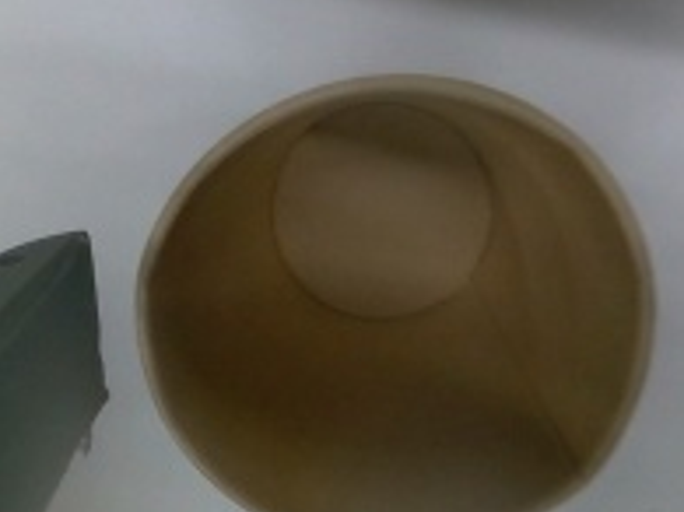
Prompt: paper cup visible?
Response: Yes

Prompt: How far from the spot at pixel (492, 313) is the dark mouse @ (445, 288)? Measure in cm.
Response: The camera can't see the dark mouse from here.

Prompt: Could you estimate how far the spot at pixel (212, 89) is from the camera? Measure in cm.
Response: Approximately 17.7 centimeters

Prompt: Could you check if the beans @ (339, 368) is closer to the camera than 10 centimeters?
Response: This photo doesn't show any beans.

